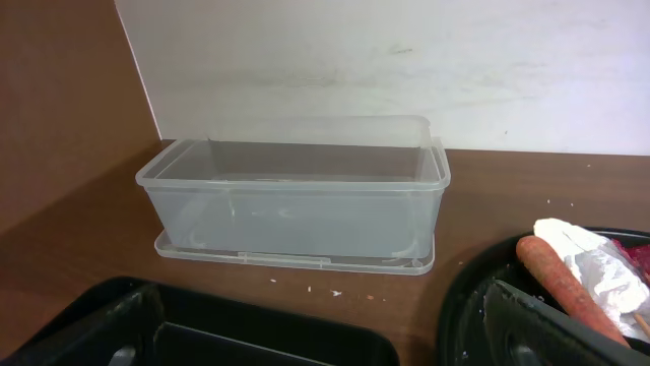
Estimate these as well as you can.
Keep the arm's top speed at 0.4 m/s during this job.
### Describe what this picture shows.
An empty clear plastic container sits on its lid on a brown table, with a black tray in front and a dark round container holding a sausage and crumpled white material to the right.

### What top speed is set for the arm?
The arm's top speed is set to 0.4 m/s.

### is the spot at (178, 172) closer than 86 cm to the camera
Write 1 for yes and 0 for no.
1

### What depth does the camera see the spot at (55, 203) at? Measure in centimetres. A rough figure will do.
I'd say 53 cm.

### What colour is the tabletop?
Dark brown

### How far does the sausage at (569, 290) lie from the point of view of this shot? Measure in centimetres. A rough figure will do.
I'd say 28 cm.

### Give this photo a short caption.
Clear plastic container on a table

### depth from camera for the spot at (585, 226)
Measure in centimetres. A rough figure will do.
39 cm or so.

